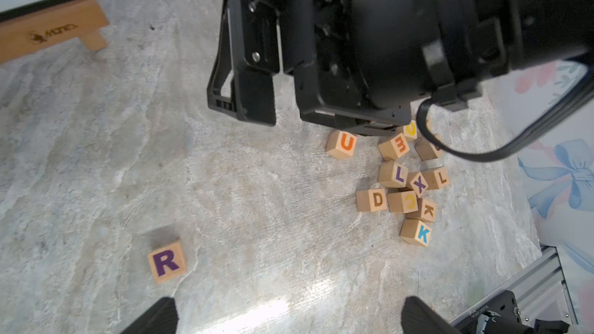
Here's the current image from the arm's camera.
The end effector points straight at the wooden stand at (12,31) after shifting twenty-two centimetres left and ten centimetres up.
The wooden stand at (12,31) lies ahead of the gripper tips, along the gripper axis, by fifteen centimetres.
